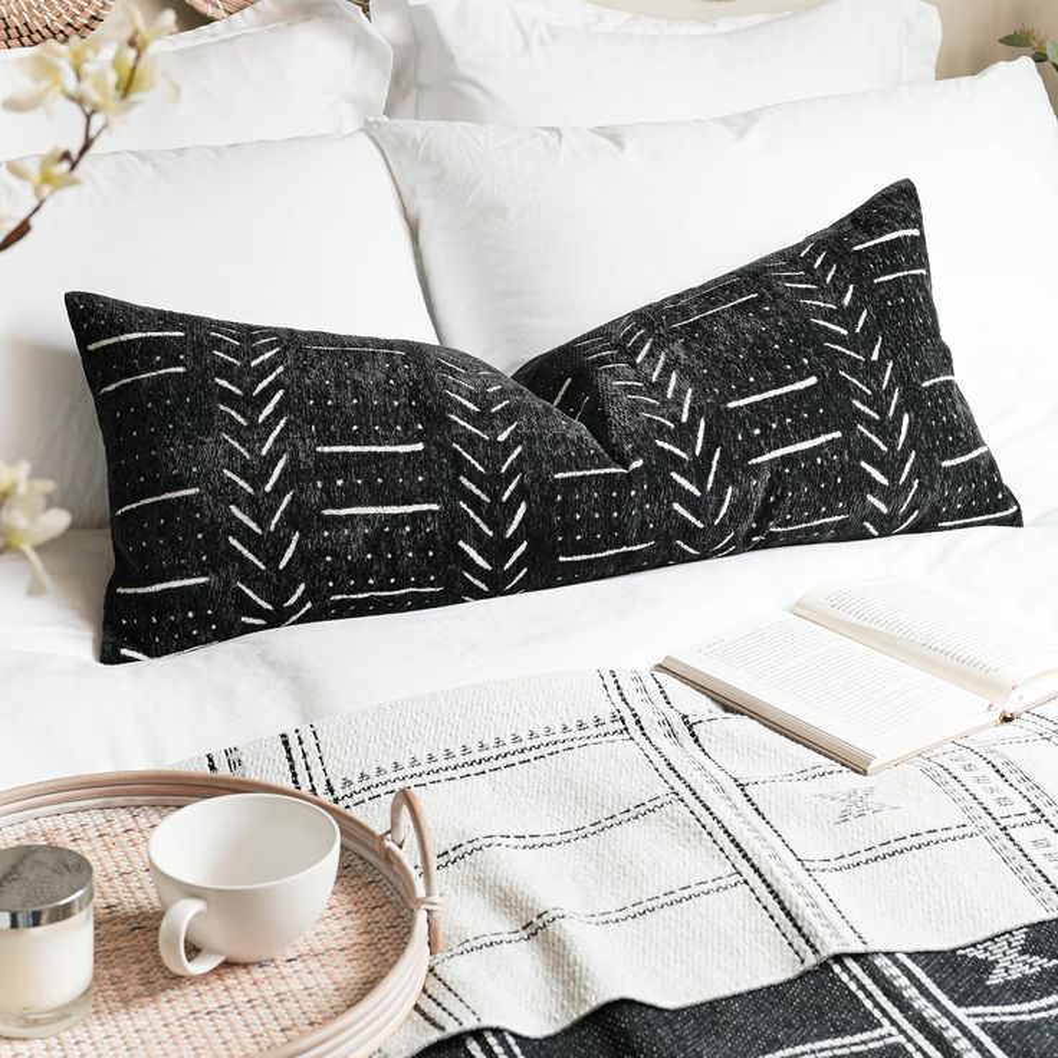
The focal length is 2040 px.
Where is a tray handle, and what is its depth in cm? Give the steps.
Position in the image: (426, 857)
Opposite edges: (400, 789), (442, 948)
Size in the image = sqrt((442 - 400)**2 + (948 - 789)**2) = 164 px
True size ~ 9.5 cm
Depth = focal length * true size / size in the image = 2040 * 9.5 / 164 = 118.2 cm
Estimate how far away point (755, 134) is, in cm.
224.2
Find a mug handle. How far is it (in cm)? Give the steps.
Position in the image: (180, 937)
Opposite edges: (177, 900), (191, 976)
Size in the image = sqrt((191 - 177)**2 + (976 - 900)**2) = 77 px
True size ~ 4.1 cm
Depth = focal length * true size / size in the image = 2040 * 4.1 / 77 = 108.6 cm
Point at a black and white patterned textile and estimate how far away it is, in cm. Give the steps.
Position in the image: (535, 456)
Opposite edges: (111, 499), (959, 391)
Size in the image = sqrt((959 - 111)**2 + (499 - 391)**2) = 855 px
True size ~ 74.4 cm
Depth = focal length * true size / size in the image = 2040 * 74.4 / 855 = 177.5 cm
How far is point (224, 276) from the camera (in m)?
1.895
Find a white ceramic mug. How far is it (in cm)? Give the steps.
Position in the image: (240, 877)
Opposite edges: (158, 935), (329, 815)
Size in the image = sqrt((329 - 158)**2 + (935 - 815)**2) = 209 px
True size ~ 11.6 cm
Depth = focal length * true size / size in the image = 2040 * 11.6 / 209 = 113.2 cm
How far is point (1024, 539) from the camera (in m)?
1.977
